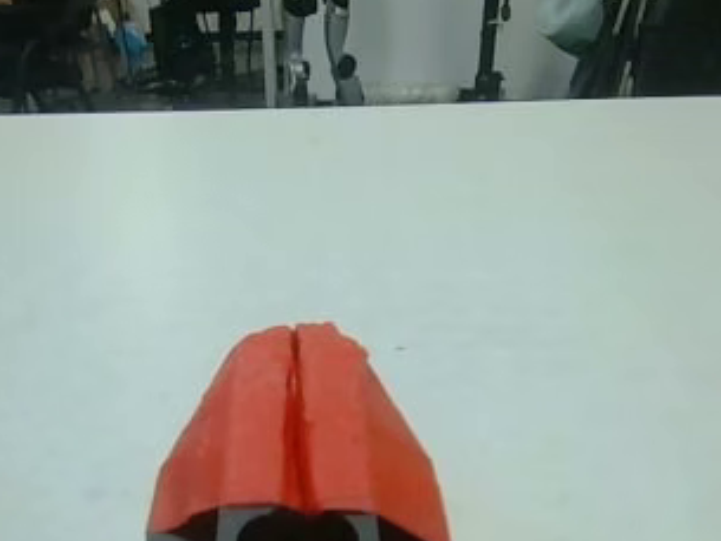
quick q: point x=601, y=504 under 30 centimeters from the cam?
Yes
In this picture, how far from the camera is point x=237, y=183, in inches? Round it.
17
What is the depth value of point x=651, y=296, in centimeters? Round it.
29
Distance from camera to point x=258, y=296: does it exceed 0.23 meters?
Yes
